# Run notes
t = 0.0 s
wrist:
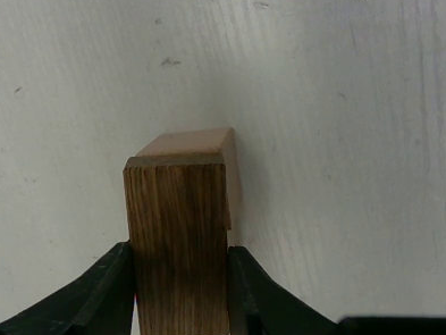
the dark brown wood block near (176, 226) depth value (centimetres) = 13.1
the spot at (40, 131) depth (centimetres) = 18.0
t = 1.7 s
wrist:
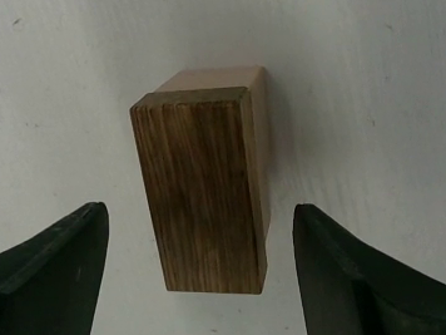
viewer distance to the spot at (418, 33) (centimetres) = 14.4
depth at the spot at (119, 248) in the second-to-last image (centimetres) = 13.3
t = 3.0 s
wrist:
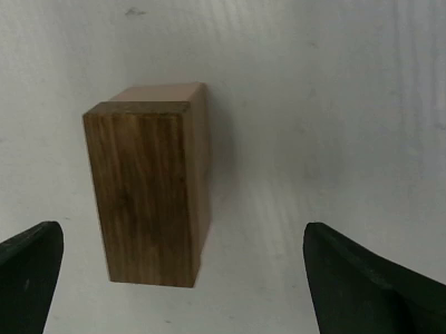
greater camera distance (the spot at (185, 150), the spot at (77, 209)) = spot at (77, 209)
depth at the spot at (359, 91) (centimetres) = 15.2
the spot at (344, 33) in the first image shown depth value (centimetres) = 15.2
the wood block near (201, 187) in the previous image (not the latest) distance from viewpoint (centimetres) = 12.8
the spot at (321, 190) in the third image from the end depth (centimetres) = 17.0
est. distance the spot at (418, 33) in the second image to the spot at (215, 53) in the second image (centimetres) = 6.2
